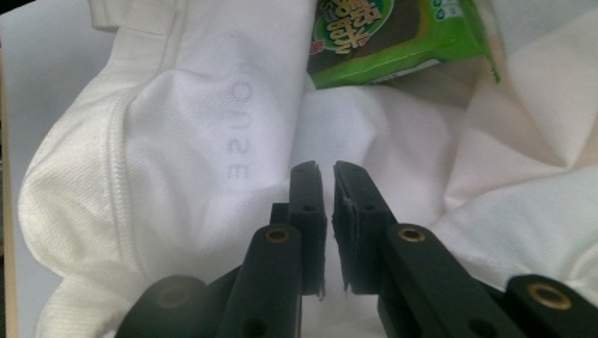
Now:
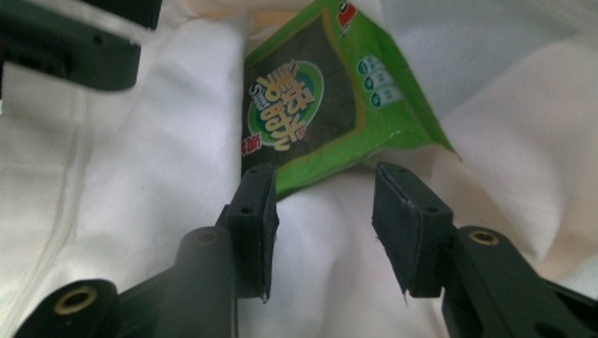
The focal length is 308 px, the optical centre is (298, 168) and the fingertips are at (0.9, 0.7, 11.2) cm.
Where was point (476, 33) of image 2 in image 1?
out of view
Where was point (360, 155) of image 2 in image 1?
[417, 56]
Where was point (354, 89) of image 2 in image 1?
[421, 6]
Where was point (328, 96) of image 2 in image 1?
[395, 14]
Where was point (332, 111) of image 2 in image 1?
[395, 26]
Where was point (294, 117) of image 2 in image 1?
[358, 29]
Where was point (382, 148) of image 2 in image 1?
[437, 54]
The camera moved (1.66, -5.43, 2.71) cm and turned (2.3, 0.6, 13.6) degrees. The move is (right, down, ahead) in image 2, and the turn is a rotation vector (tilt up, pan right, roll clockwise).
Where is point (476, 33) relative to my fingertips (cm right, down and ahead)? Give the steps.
In image 1: out of view, so can't triangulate
Depth by eye ≈ 9.5 cm
Right of the camera = (x - centre x) * depth / focal length = (476 - 298) * 9.5 / 308 = 5.5 cm
Down from the camera = (y - centre y) * depth / focal length = (33 - 168) * 9.5 / 308 = -4.2 cm
Offset = (right, down, depth) - fingertips = (5.5, -4.2, 9.5) - (0.9, 0.7, 11.2) = (4.6, -4.9, -1.7) cm
Would closing now pinch that exact spot? no
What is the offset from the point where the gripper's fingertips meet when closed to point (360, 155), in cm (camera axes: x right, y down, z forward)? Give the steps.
In image 1: (417, 56)
Lens distortion: small
Corrected for the turn = (417, 56) rotated by (-2.3, -0.6, -13.6) degrees = (384, 46)
Parallax in y = 46 - 155 = -109 px
Pixels from centre = 46 - 168 = -122 px
Depth = (focal length * move down - pixels from centre * move ahead) / parallax = (308 * (-5.43) - (-122) * 2.71) / (-109) = (-1672.44 - (-330.62)) / (-109) = -1341.82 / (-109) = 12.3 cm
Right of the camera = (x - centre x) * depth / focal length = (360 - 298) * 12.3 / 308 = 2.5 cm
Down from the camera = (y - centre y) * depth / focal length = (155 - 168) * 12.3 / 308 = -0.5 cm
Offset = (right, down, depth) - fingertips = (2.5, -0.5, 12.3) - (0.9, 0.7, 11.2) = (1.6, -1.2, 1.1) cm
Would closing now pinch that exact spot? maybe
